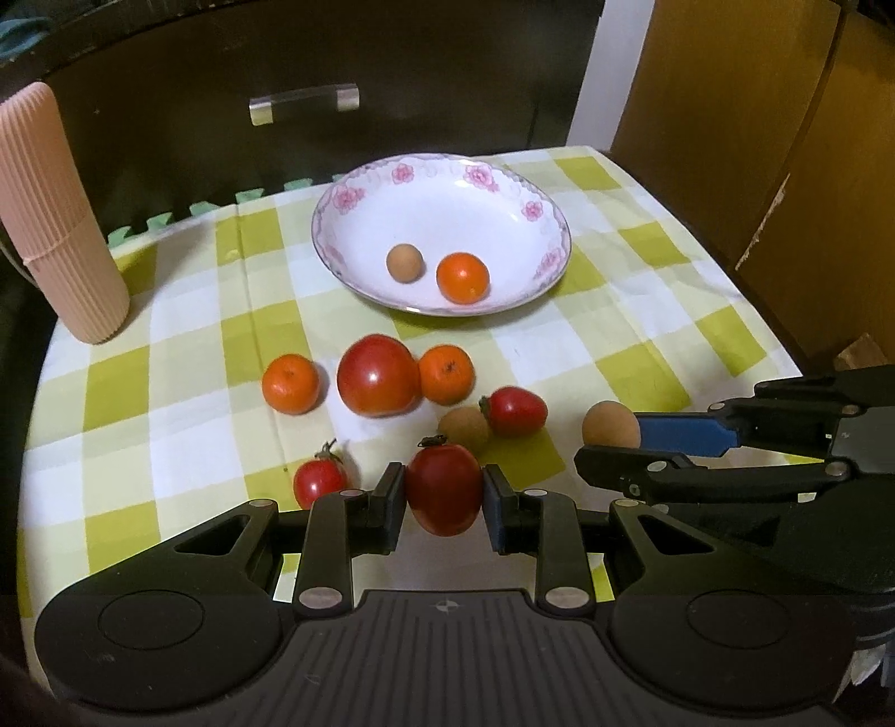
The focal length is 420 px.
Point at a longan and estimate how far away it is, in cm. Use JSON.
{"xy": [404, 261], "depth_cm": 25.9}
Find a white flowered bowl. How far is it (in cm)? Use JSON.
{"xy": [537, 263], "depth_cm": 28.5}
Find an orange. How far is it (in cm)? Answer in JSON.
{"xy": [463, 277], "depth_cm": 24.7}
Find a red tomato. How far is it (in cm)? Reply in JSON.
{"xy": [443, 490], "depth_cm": 13.8}
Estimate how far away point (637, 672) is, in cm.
4.2
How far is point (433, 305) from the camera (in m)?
0.263
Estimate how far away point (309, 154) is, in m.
0.323
